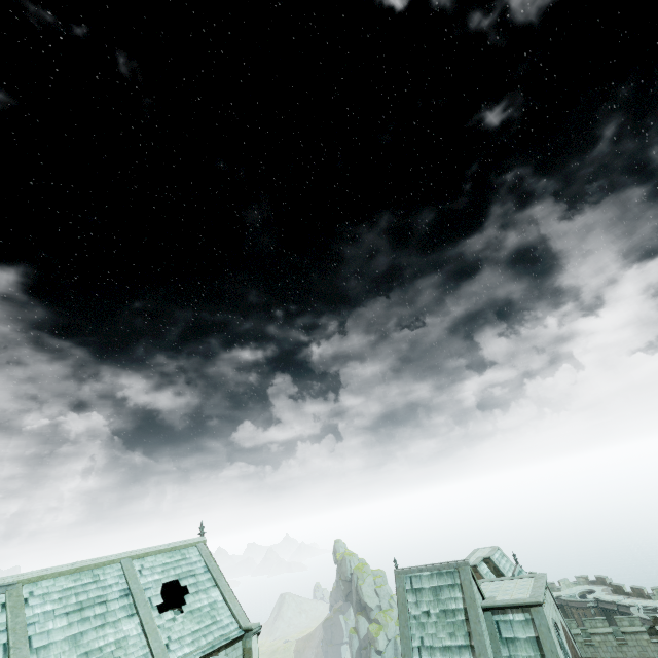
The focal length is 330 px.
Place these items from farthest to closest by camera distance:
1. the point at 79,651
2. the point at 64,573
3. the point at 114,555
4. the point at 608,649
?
the point at 608,649 > the point at 114,555 > the point at 64,573 > the point at 79,651

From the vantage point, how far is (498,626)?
20.4m

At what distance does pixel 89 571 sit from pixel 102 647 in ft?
15.1

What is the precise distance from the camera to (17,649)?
15383mm

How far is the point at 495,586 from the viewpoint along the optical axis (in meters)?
24.5

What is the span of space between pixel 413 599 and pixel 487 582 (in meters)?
7.39

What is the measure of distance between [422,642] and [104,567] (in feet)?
68.6

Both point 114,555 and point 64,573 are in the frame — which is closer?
point 64,573

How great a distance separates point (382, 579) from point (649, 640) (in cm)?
5892

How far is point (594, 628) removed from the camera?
35.7 m

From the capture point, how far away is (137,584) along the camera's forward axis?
21.0 metres

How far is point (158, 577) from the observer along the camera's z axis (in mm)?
22359

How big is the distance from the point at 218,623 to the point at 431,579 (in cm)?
1454

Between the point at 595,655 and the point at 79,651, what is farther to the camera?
the point at 595,655

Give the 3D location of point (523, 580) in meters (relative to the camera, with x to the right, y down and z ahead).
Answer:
(14.43, 18.61, 24.36)

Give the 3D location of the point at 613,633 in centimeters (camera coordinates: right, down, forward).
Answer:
(2833, 3037, 3278)

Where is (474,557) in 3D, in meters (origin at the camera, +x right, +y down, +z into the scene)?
(18.30, 28.77, 41.38)

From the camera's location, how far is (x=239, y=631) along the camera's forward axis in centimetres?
2158

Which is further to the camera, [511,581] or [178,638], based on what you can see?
[511,581]

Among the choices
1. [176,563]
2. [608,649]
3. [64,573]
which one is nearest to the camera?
[64,573]

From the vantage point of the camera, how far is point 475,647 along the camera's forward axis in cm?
1931

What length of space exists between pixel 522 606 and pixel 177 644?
20804 millimetres

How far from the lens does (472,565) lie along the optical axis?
125ft
